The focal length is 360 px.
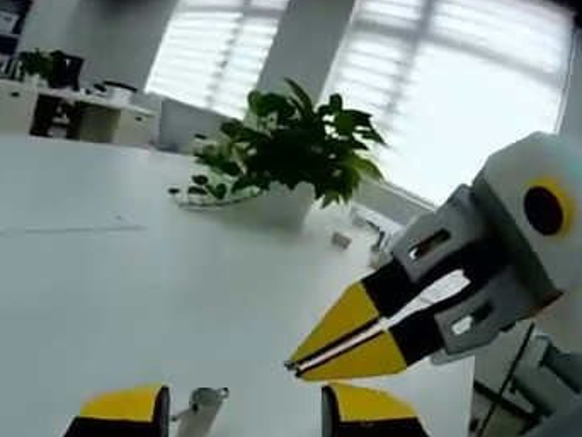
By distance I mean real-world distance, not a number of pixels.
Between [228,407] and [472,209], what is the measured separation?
24.2 cm

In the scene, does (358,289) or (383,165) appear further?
(383,165)

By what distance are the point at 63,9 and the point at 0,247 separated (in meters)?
5.168

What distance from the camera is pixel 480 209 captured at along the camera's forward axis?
17.4 centimetres

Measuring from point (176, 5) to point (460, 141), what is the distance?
11.529 feet

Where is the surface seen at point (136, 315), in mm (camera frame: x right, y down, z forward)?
(-158, 101, 339)

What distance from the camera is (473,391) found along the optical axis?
1.969 metres

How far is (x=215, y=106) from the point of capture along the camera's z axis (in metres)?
3.302

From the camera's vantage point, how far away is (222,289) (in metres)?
0.471

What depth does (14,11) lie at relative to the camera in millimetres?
3032

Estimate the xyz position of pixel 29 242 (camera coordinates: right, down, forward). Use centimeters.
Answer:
(-32.4, 2.8, 36.4)

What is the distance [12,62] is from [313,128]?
184.77 inches

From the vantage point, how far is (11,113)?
6.462 ft

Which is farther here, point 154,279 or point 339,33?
point 339,33

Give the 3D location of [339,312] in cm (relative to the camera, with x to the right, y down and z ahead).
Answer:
(2.3, 4.3, 16.2)

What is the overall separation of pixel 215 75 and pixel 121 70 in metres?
1.735

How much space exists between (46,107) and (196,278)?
334.7cm

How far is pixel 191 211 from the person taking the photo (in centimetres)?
74.2

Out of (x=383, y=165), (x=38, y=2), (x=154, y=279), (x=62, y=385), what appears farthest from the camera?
(x=38, y=2)

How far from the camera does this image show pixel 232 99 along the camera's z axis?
3196 millimetres

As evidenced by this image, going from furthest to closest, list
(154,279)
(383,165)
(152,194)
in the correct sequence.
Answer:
(383,165), (152,194), (154,279)

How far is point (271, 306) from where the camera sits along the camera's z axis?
0.481m
